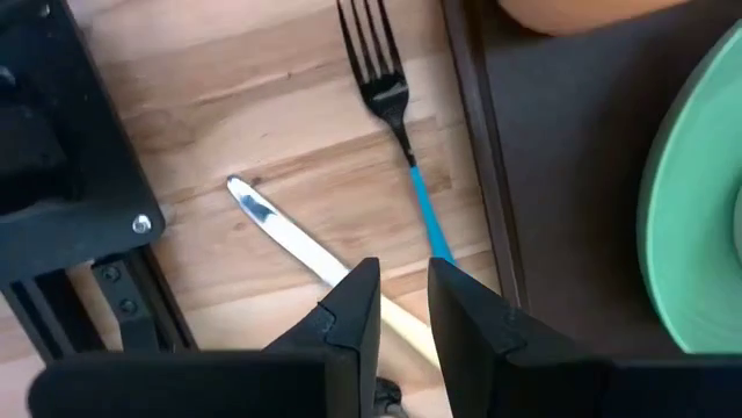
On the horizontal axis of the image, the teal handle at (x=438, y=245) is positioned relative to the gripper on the right.
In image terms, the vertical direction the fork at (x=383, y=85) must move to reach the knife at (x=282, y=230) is down.
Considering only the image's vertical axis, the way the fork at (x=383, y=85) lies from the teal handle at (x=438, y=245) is up.
